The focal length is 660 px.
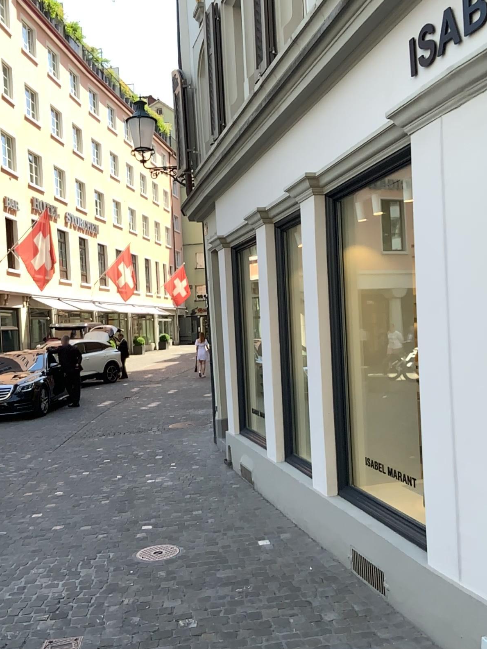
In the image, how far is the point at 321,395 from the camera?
4.83 meters

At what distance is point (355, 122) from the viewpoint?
13.0 ft

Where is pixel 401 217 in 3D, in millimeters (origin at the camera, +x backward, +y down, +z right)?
(-4760, -773, 1137)

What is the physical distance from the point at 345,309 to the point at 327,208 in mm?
745

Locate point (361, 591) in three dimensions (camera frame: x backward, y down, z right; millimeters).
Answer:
(-3905, 1601, 705)

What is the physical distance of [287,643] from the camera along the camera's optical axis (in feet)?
10.9

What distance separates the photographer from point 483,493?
9.32 ft

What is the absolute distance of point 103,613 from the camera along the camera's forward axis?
384cm

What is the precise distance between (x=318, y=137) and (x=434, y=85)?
1597mm

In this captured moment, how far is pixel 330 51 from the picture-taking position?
3850 mm

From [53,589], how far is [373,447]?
7.95 feet

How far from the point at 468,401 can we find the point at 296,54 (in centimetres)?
267

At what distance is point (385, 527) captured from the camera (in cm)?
384

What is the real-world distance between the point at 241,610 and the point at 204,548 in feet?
3.78

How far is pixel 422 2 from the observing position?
3.17 meters

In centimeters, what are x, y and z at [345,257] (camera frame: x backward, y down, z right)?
(-481, -49, 75)

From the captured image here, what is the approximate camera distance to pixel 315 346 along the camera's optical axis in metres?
4.87

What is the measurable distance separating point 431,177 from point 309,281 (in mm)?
1850
